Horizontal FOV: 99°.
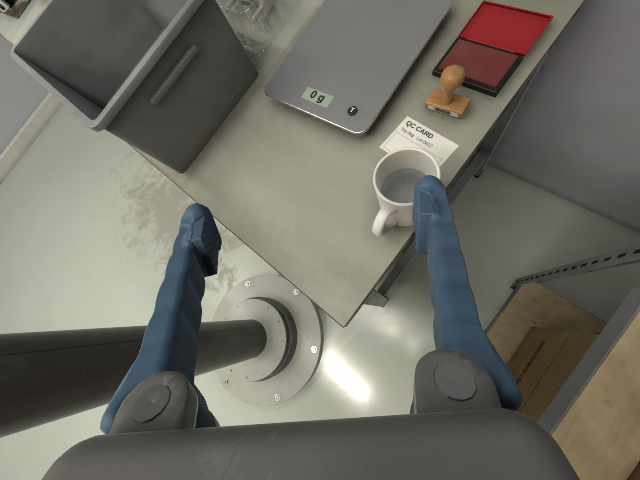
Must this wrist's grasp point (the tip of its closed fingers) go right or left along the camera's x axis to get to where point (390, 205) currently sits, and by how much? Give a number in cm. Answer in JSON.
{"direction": "right", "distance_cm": 9.3}

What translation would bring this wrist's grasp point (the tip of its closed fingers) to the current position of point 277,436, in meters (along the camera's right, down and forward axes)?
(-0.003, 0.056, -0.124)

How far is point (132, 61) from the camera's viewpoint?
70.7 cm

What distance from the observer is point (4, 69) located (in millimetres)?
1880

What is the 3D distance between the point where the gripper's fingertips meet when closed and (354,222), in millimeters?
275

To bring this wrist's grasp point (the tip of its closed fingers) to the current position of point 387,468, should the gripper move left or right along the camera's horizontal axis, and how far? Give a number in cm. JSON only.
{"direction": "right", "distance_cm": 1.6}

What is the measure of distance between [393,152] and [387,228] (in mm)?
105

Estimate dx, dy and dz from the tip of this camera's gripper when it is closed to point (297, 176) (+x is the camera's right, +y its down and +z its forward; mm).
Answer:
(-36, -97, 320)

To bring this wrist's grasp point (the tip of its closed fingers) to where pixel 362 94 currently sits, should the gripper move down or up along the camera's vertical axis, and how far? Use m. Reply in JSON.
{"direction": "up", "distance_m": 0.230}

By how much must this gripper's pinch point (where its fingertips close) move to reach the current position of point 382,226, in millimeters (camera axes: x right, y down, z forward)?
(85, 1, 173)

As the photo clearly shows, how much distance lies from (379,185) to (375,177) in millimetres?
35

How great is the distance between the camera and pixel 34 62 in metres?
0.58

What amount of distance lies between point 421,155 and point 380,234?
11.2cm

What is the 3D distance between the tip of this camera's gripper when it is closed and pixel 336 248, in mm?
270

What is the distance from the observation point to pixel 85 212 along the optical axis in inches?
70.57

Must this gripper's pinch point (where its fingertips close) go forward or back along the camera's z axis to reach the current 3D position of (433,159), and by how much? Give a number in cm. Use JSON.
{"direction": "forward", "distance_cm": 15.6}

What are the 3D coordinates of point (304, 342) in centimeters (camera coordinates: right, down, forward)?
(-6.4, 42.3, 112.4)

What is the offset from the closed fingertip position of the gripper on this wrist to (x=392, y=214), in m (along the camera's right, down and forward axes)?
(0.105, -0.017, 0.200)

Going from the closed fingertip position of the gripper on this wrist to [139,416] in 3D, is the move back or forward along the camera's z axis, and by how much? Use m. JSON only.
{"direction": "back", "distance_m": 0.109}

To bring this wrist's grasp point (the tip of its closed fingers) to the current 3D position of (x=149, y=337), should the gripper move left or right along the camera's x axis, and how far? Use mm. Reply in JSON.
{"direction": "left", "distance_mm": 53}
